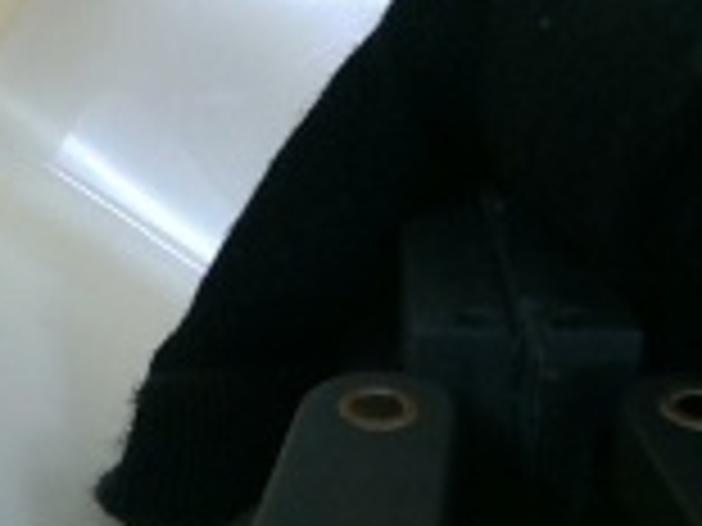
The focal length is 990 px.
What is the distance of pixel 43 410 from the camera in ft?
0.317

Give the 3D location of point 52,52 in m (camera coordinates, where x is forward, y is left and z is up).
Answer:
(0.141, 0.043, 0.030)

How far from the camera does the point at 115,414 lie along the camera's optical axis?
9.6 cm

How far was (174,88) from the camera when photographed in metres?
0.140

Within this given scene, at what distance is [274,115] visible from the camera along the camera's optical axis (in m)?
0.138

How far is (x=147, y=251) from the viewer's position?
14.0 centimetres

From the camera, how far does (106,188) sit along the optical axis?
143 mm

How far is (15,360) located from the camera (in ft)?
0.335

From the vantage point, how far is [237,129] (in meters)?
0.139

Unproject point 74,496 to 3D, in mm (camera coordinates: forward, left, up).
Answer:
(83, 23, -19)

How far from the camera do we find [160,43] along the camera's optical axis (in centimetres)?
13.9

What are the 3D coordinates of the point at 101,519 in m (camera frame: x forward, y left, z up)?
(0.080, 0.020, -0.020)
